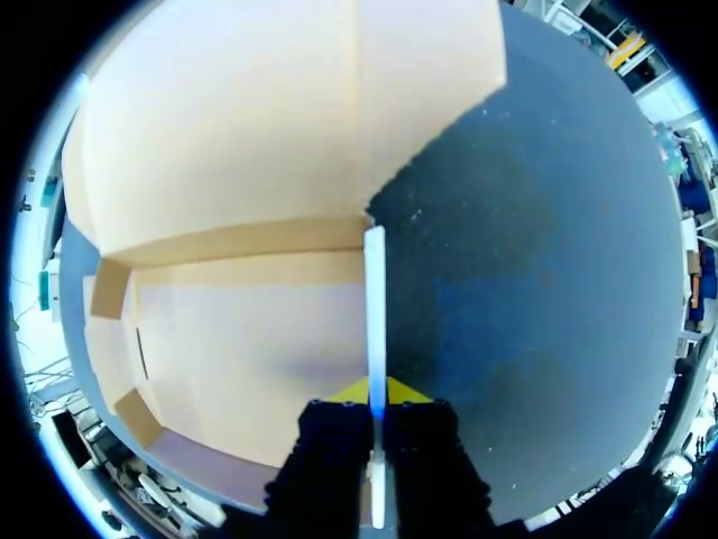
Q: Quick one: depth of the surface at (x=504, y=189)? No need to be exact. Answer in a sentence.
A: Measured from the camera, the surface at (x=504, y=189) is 10 cm away.
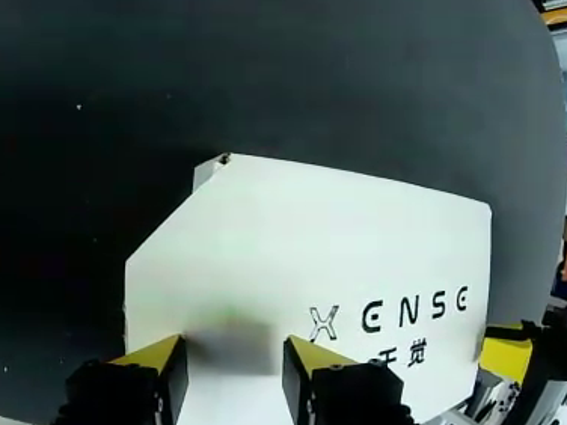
Q: Quick one: depth of the surface at (x=454, y=68)? No need to be exact. Answer in a sentence.
A: Measured from the camera, the surface at (x=454, y=68) is 23 cm away.
